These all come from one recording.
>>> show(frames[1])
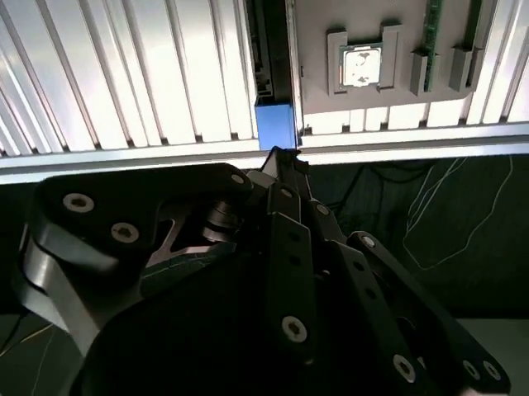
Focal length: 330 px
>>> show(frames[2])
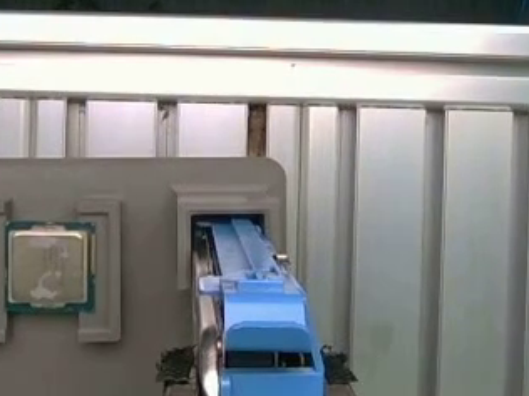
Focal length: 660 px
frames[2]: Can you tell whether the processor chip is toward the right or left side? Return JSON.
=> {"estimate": "left"}
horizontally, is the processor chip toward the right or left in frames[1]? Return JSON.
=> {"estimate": "right"}
